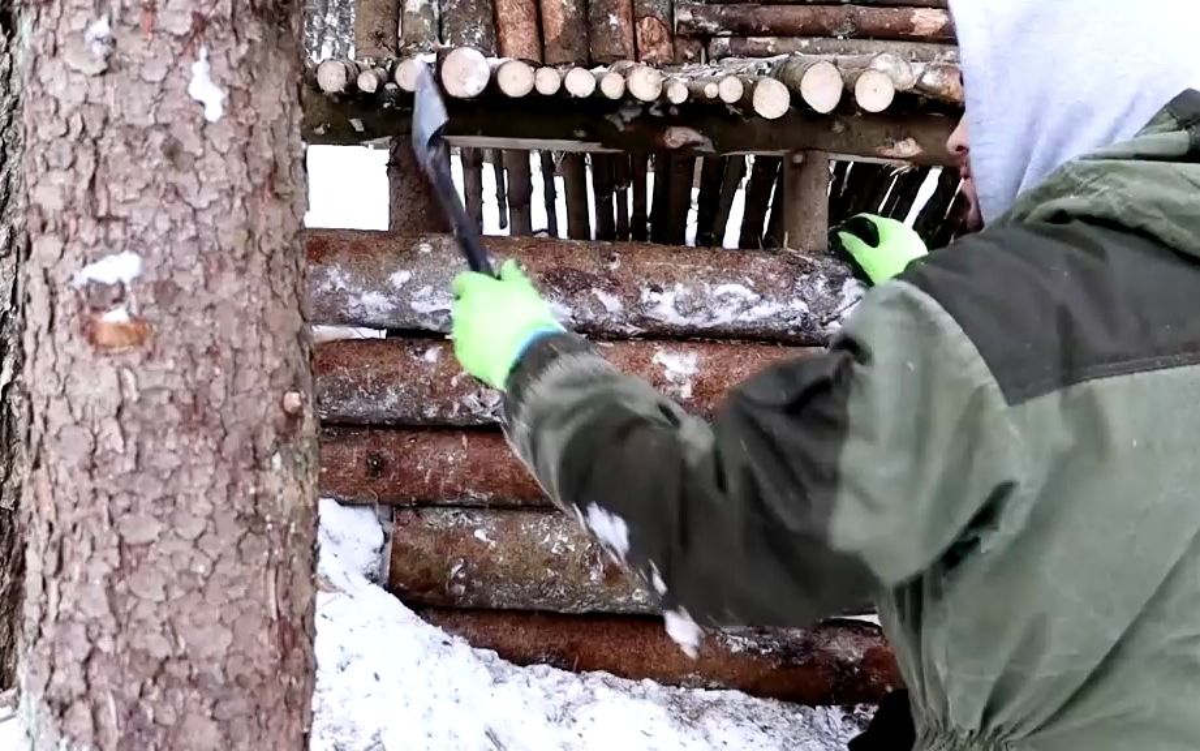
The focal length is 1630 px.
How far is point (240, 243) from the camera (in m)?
1.628
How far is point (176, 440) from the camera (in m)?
1.611
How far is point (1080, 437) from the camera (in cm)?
129.3
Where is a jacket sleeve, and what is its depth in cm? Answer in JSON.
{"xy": [779, 466], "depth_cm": 131.8}
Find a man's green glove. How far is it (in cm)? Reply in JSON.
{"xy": [497, 321], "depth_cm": 154.5}
